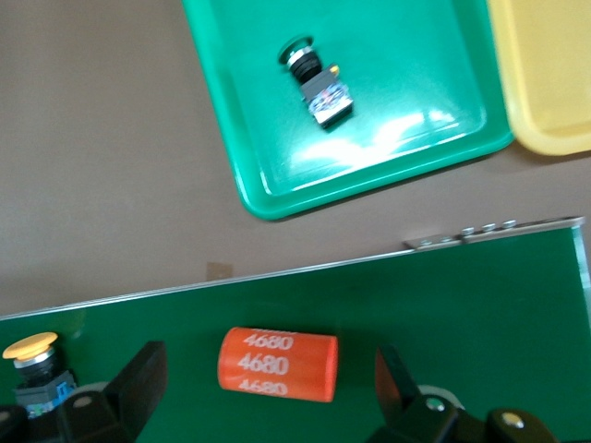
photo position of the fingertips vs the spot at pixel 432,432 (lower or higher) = Higher.
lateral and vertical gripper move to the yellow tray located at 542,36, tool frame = Right: 22.0 cm / up: 20.1 cm.
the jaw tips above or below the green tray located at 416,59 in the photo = Below.
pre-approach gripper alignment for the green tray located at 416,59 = Right: 11.9 cm / up: 18.8 cm.
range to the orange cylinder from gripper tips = 9.4 cm.
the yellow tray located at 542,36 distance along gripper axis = 15.8 cm.
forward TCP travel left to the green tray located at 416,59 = 18.0 cm.
